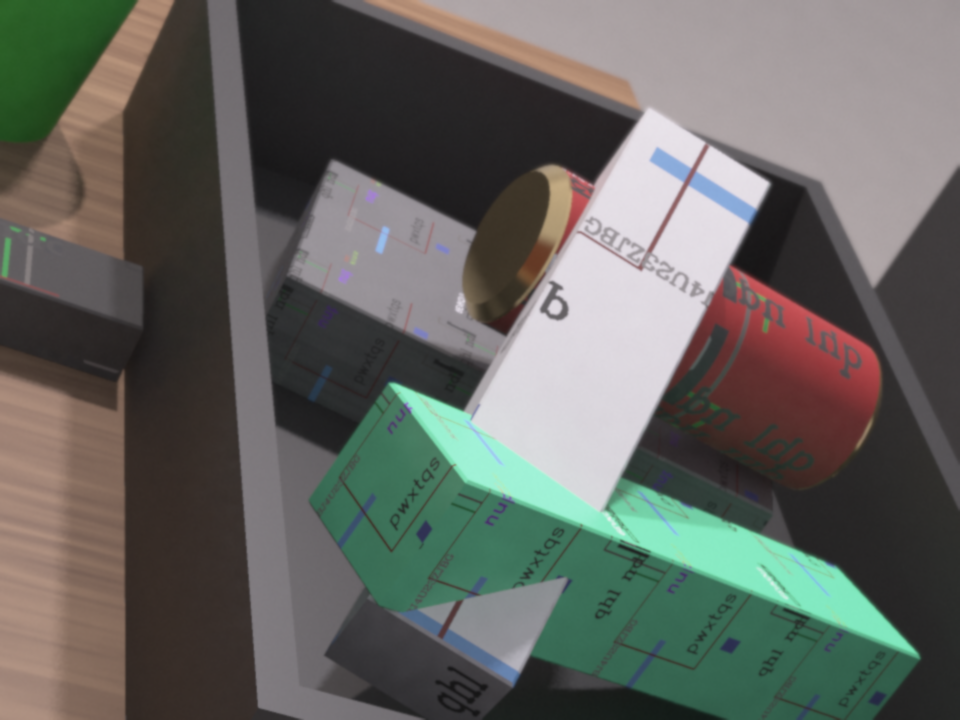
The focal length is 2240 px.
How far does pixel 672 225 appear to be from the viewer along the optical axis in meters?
0.644

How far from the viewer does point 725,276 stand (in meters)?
0.692

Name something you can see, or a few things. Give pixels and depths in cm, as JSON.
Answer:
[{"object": "box", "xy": [573, 397], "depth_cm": 60.6}]

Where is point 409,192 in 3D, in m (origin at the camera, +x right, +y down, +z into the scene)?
(-0.026, -0.063, 0.842)

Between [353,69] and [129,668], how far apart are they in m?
0.298

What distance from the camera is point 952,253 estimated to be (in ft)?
3.728

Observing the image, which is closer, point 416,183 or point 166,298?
point 166,298

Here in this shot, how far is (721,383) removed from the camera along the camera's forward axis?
2.255 ft

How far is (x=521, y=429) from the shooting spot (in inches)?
23.47

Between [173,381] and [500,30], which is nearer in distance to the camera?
[173,381]

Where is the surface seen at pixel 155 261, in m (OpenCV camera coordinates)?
(-0.100, -0.030, 0.695)

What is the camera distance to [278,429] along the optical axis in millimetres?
697

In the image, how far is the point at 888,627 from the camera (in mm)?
674

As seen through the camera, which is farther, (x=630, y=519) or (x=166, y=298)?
(x=166, y=298)

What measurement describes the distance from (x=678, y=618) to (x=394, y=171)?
11.03 inches

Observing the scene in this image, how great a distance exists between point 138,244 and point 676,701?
0.233 meters

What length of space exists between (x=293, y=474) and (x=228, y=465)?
0.129 m

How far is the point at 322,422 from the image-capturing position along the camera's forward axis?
2.335ft
